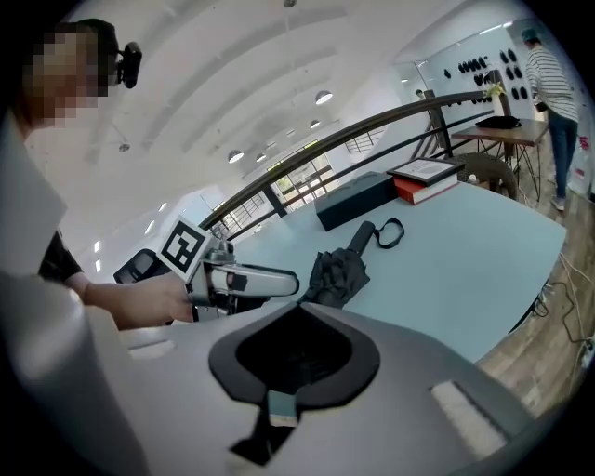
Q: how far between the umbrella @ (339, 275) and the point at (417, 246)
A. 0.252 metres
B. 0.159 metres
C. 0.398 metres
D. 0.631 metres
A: B
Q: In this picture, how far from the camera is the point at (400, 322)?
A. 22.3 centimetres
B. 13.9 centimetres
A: B
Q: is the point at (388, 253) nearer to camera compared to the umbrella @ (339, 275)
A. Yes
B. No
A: B
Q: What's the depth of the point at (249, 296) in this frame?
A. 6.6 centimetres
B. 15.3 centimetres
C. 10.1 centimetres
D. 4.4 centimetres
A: B
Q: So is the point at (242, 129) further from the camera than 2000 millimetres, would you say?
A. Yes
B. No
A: A
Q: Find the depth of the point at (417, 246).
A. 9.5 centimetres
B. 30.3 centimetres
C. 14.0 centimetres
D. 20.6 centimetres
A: D
